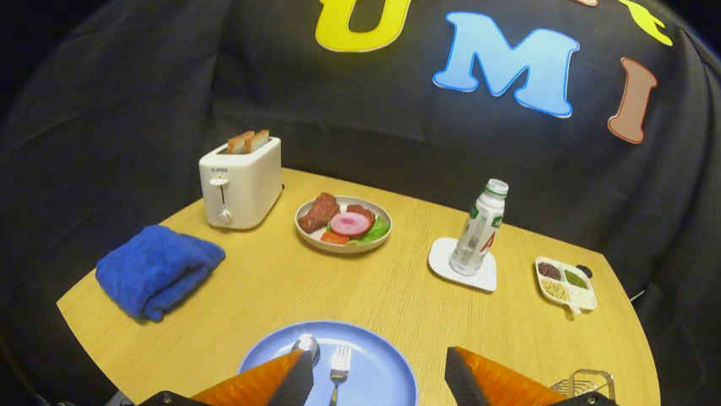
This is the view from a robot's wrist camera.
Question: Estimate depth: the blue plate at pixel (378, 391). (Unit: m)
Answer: 0.236

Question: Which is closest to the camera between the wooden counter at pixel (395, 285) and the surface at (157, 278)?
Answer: surface at (157, 278)

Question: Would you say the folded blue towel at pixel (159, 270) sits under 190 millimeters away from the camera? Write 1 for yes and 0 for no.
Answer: 0

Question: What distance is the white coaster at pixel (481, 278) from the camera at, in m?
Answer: 0.456

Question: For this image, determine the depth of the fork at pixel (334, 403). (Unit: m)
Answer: 0.216

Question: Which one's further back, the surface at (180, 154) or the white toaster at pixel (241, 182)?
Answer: surface at (180, 154)

